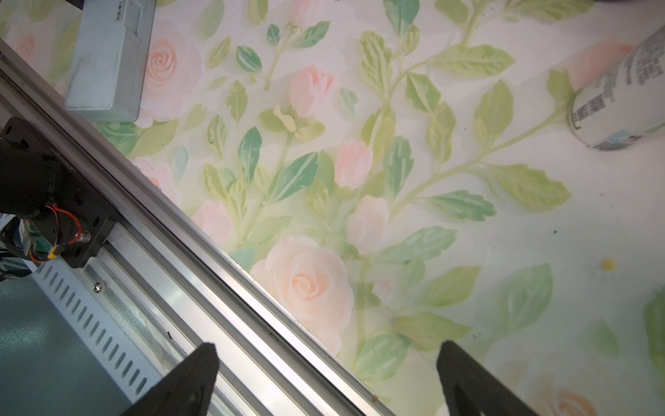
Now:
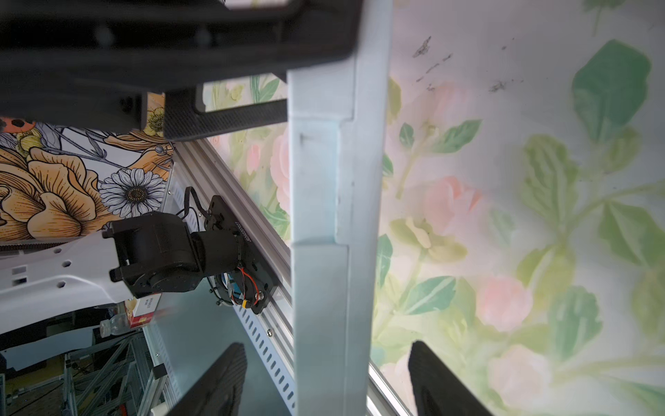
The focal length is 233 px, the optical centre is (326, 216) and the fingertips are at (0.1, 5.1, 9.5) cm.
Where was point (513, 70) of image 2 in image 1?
out of view
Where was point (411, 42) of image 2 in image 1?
out of view
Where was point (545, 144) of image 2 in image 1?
[372, 37]
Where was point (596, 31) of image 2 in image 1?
out of view
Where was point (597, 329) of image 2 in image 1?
[411, 164]
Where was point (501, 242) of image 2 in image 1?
[349, 114]
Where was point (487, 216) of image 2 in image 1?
[339, 95]
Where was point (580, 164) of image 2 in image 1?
[392, 50]
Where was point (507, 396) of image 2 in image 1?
[361, 246]
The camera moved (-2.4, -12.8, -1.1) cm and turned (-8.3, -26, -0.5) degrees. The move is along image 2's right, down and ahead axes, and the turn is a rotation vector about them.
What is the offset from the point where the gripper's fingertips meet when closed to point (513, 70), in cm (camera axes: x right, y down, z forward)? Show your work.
In image 1: out of view, so can't triangulate
Depth ≈ 16.5 cm
Right of the camera ≈ 13.2 cm
Down from the camera ≈ -9.7 cm
From the fingertips = (right, down, depth) - fingertips = (13.2, -9.7, 16.5) - (0.1, 5.1, 9.5) = (13.1, -14.8, 7.0) cm
Would the fingertips close on that exact spot? no
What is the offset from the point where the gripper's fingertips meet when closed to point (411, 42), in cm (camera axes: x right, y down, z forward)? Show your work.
In image 1: out of view, so can't triangulate
Depth ≈ 20.5 cm
Right of the camera ≈ 7.5 cm
Down from the camera ≈ -14.3 cm
From the fingertips = (right, down, depth) - fingertips = (7.5, -14.3, 20.5) - (0.1, 5.1, 9.5) = (7.4, -19.4, 11.0) cm
Would the fingertips close on that exact spot? no
